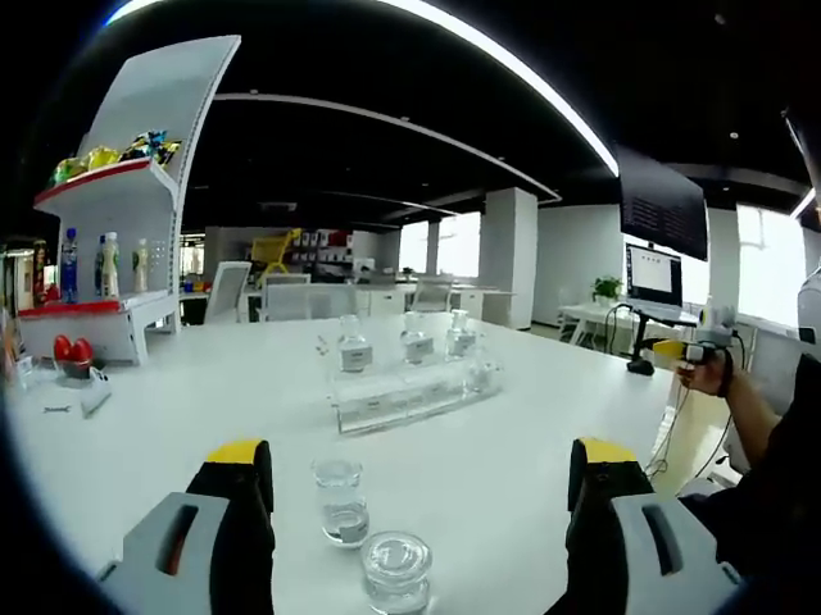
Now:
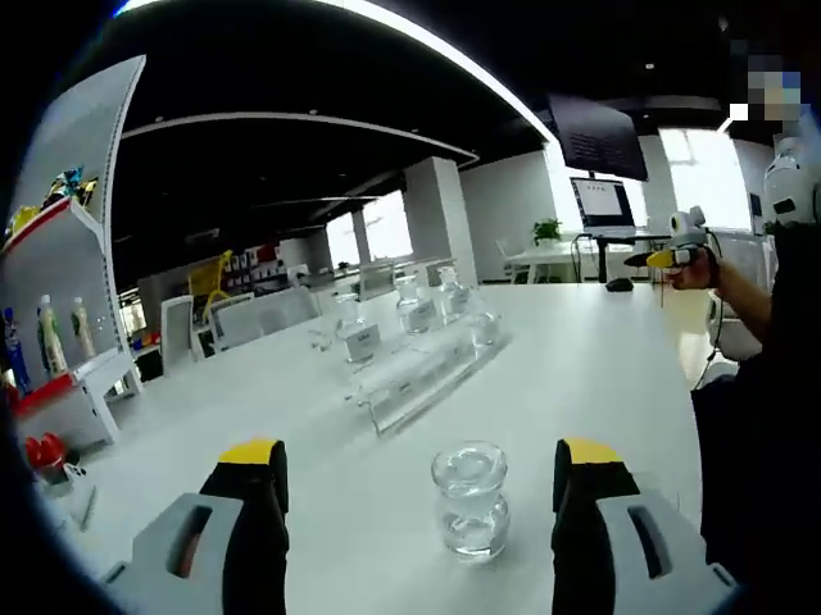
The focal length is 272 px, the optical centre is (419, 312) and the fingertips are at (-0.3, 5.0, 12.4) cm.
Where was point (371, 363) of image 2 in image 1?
[359, 376]
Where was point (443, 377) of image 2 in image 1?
[416, 407]
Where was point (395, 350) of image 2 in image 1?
[384, 372]
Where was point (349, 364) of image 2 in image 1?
[339, 372]
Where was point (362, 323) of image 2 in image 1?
[362, 342]
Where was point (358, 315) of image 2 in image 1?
[360, 335]
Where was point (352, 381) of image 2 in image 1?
[332, 386]
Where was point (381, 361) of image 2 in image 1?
[367, 378]
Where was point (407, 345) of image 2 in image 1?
[397, 371]
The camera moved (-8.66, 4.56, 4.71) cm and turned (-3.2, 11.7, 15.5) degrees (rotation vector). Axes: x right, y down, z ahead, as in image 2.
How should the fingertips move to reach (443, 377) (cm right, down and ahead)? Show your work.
Match in image 1: (416, 407)
Lens distortion: small
Without the rotation = (416, 407) rotated by (3.2, -11.7, -15.5) degrees = (384, 396)
Shift in x = 384 - 443 = -59 px
Pixels from centre = 384 - 419 = -35 px
Depth = (focal length × move right - pixels from centre × move ahead) / shift = (272 × (-8.66) - (-35) × 4.71) / (-59) = (-2355.52 - (-164.85)) / (-59) = -2190.67 / (-59) = 37.1 cm
Right of the camera ≈ 3.4 cm
Down from the camera ≈ 9.1 cm
From the fingertips = (right, down, depth) - fingertips = (3.4, 9.1, 37.1) - (-0.3, 5.0, 12.4) = (3.7, 4.1, 24.7) cm
Between the fingers? no
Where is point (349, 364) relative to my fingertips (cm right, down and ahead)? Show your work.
Match in image 1: (339, 372)
Lens distortion: small
Without the rotation = (339, 372) rotated by (3.2, -11.7, -15.5) degrees = (295, 389)
Shift in x = 295 - 349 = -54 px
Pixels from centre = 295 - 419 = -124 px
Depth = (focal length × move right - pixels from centre × move ahead) / shift = (272 × (-8.66) - (-124) × 4.71) / (-54) = (-2355.52 - (-584.04)) / (-54) = -1771.48 / (-54) = 32.8 cm
Right of the camera ≈ -8.6 cm
Down from the camera ≈ 6.5 cm
From the fingertips = (right, down, depth) - fingertips = (-8.6, 6.5, 32.8) - (-0.3, 5.0, 12.4) = (-8.3, 1.5, 20.4) cm
Between the fingers? no
